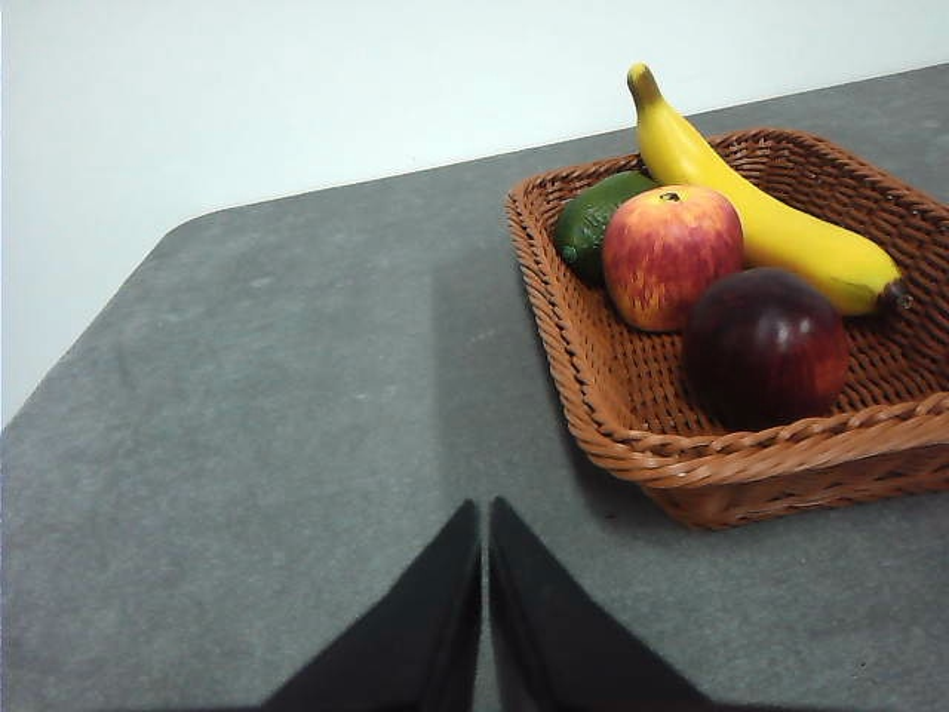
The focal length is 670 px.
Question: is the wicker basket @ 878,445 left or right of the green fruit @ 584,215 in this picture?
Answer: right

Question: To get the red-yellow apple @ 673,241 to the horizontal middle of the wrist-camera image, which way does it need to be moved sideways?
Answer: left

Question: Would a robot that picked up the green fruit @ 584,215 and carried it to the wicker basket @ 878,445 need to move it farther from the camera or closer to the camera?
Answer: closer

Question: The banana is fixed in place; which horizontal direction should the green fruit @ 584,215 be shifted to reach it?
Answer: right

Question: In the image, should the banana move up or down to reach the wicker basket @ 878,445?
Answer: down

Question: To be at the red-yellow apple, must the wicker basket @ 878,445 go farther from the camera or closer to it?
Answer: farther

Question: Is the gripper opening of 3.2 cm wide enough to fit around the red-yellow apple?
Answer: nope

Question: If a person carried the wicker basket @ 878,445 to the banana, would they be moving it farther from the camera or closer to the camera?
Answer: farther

